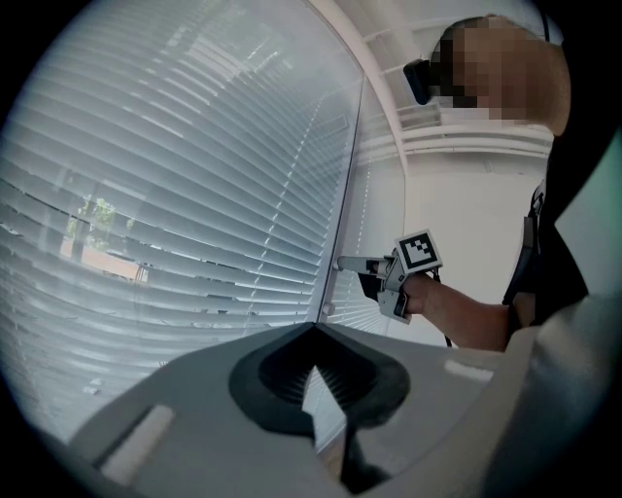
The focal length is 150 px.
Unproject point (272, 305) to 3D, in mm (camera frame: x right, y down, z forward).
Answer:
(-74, 106, 254)

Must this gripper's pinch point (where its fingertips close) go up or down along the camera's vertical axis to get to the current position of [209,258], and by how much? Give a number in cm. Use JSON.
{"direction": "up", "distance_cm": 4.0}

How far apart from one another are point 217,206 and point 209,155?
0.073 m

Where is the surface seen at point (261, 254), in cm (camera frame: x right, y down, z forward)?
(-8.4, 1.0, 23.3)

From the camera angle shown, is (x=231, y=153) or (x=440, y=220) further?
(x=440, y=220)

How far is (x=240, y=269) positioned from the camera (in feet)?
0.680

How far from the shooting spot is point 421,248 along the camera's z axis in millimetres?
208

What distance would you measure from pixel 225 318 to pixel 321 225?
10.56 inches

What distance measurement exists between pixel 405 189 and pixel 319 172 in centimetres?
155.4

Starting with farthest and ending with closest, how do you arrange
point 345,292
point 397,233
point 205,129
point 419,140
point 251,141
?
point 419,140 > point 397,233 > point 345,292 > point 251,141 > point 205,129

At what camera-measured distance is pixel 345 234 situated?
0.418 metres

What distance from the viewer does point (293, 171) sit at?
0.270 m

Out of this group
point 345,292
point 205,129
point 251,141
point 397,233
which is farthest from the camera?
point 397,233

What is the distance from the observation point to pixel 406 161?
4.881ft

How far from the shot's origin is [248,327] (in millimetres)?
218

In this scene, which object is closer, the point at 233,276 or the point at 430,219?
the point at 233,276

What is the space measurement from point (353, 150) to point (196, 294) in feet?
1.864

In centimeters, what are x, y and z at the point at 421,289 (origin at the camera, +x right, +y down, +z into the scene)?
(18.0, 6.8, 20.7)

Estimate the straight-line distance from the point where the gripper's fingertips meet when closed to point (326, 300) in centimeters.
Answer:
25.5

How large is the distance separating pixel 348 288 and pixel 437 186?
5.454 feet

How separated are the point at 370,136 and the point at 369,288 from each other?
0.728m

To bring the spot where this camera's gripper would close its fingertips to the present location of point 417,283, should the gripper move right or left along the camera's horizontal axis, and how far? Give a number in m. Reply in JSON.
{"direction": "right", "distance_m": 0.166}

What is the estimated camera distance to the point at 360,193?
49.2 cm

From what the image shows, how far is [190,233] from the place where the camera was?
0.151m

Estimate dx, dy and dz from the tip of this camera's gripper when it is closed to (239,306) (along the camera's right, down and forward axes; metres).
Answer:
(-0.123, 0.039, 0.098)

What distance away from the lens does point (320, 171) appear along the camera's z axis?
1.076 feet

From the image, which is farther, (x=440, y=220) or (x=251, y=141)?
(x=440, y=220)
